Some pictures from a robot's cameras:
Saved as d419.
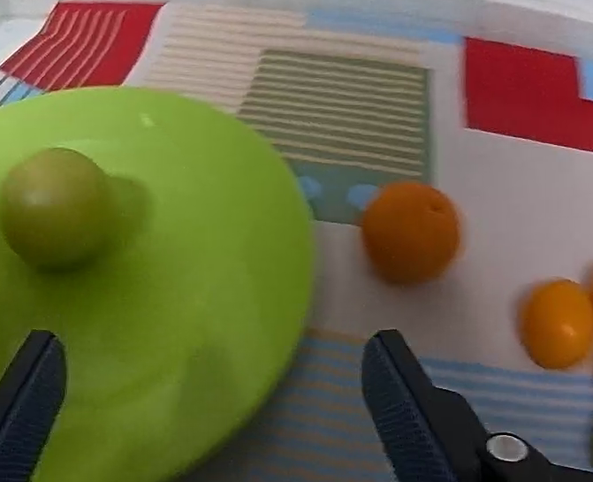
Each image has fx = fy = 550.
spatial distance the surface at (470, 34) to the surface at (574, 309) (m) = 0.22
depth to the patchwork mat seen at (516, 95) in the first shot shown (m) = 0.31
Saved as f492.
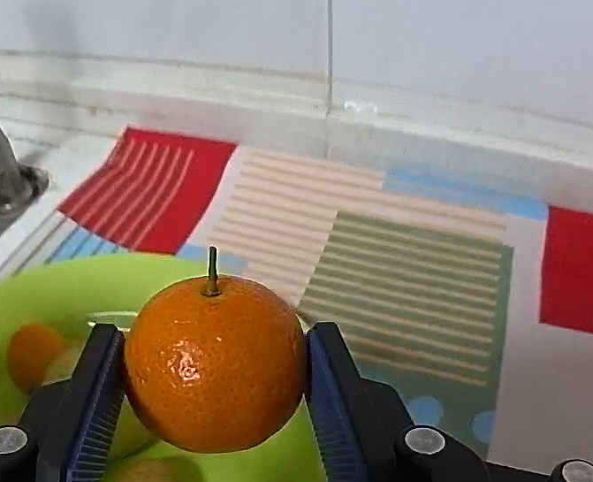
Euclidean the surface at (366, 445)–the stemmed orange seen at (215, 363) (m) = 0.04
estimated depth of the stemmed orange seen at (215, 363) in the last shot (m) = 0.10
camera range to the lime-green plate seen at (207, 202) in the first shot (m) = 0.23
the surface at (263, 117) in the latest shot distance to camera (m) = 0.35
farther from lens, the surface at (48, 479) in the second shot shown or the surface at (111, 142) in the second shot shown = surface at (111, 142) in the second shot shown
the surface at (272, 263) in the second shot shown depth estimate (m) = 0.30
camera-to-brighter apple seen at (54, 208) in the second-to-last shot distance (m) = 0.19
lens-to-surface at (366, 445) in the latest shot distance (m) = 0.08
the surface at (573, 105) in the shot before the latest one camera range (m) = 0.30
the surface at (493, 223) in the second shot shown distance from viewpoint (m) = 0.31
